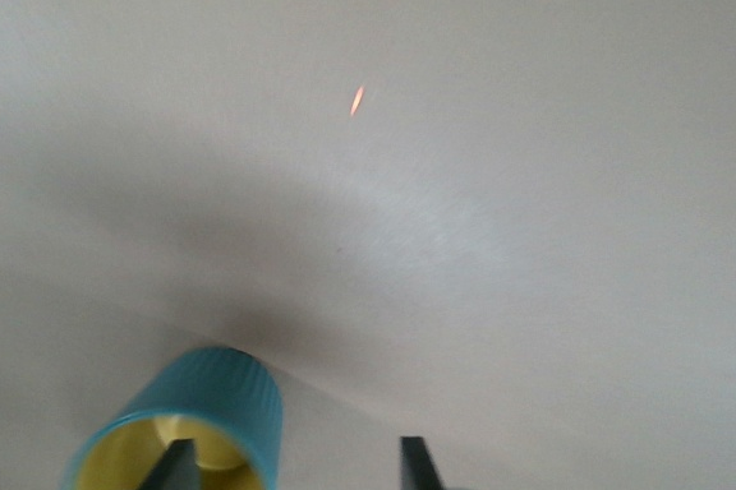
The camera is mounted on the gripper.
What 3D move, in the hand's own frame, puts the fingertips on the cup? Tell me briefly. -> 3.8 cm to the left, 0.2 cm up and 5.0 cm forward.
